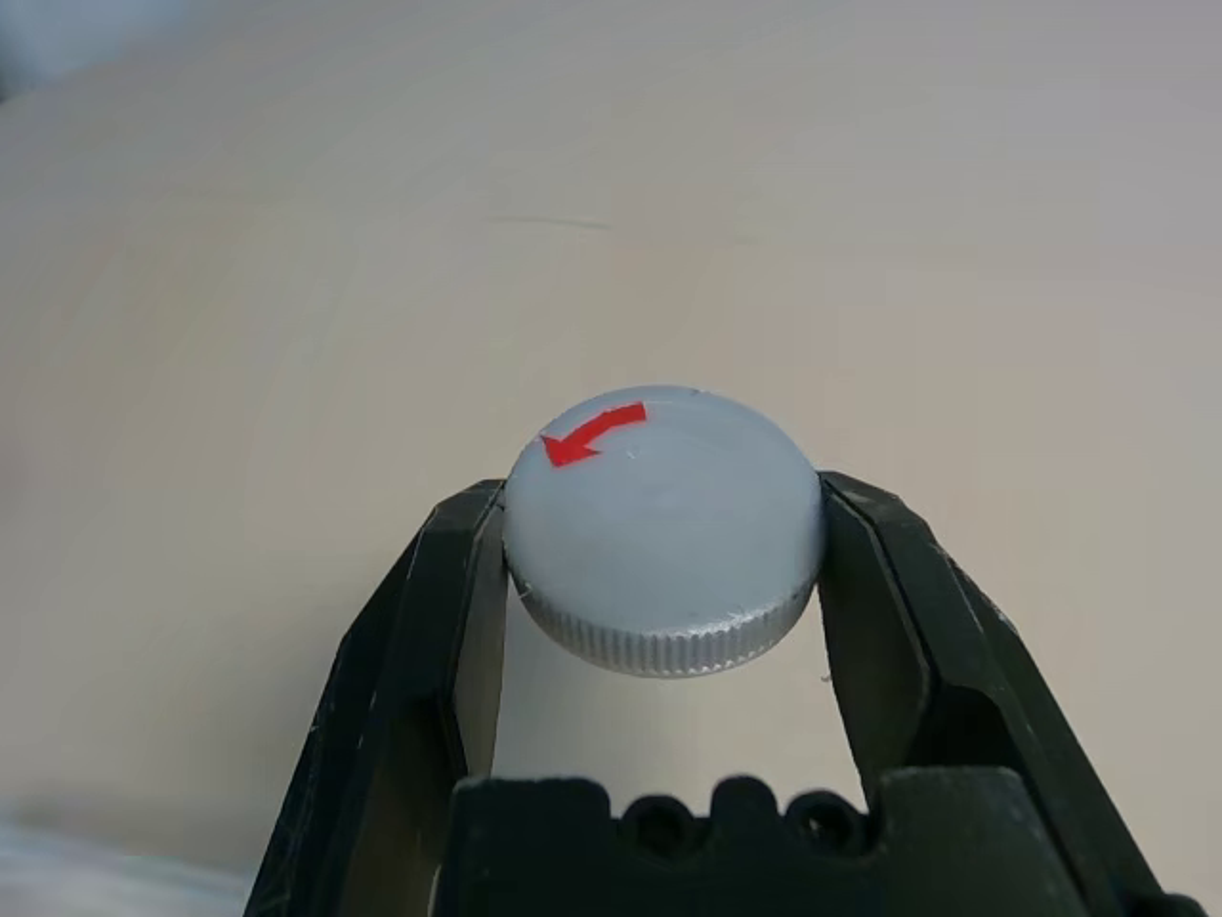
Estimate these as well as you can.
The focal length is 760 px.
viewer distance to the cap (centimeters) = 11.7
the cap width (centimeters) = 4.9
